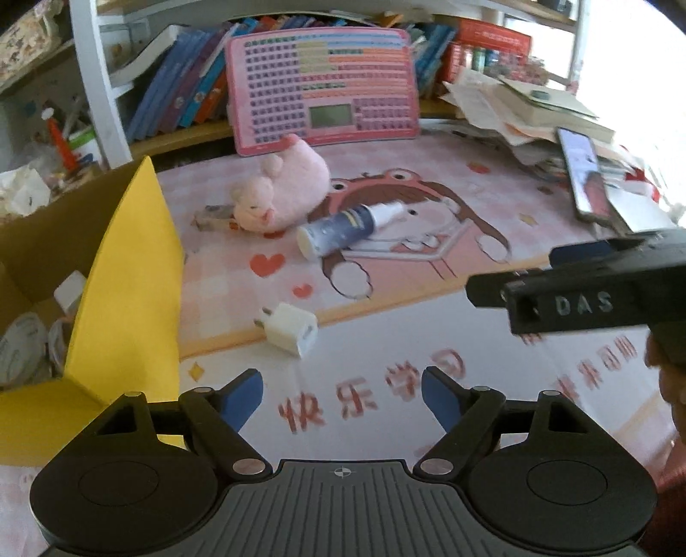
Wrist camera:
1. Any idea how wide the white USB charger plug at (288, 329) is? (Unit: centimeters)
3.3 cm
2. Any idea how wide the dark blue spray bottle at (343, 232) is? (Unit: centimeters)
3.2 cm
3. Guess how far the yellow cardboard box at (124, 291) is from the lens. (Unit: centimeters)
15.8 cm
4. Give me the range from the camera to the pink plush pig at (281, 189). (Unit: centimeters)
29.2 cm
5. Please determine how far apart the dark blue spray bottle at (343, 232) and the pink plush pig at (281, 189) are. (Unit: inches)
2.9 in
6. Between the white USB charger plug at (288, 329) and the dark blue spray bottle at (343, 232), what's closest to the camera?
the white USB charger plug
